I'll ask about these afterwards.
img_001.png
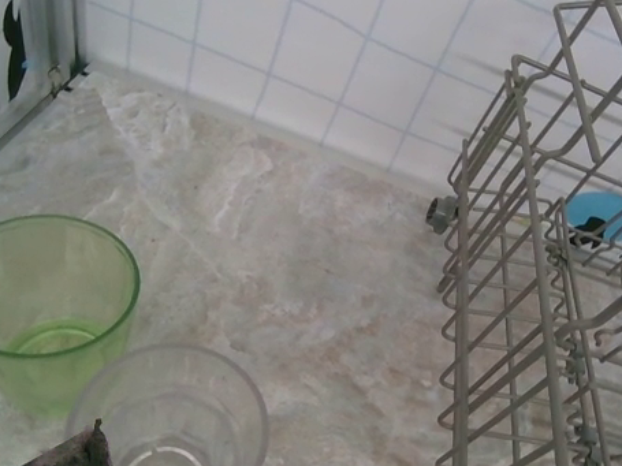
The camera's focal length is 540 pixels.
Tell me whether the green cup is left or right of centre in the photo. left
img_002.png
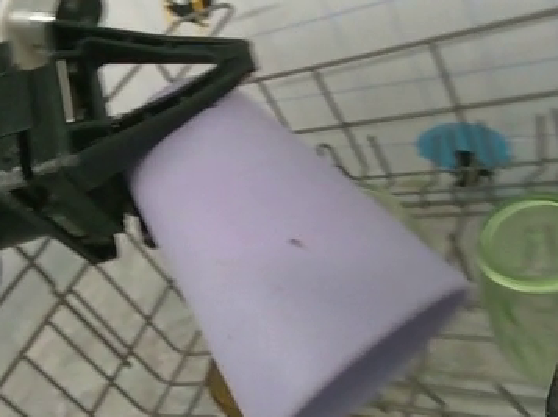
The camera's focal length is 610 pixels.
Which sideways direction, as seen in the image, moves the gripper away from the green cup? left
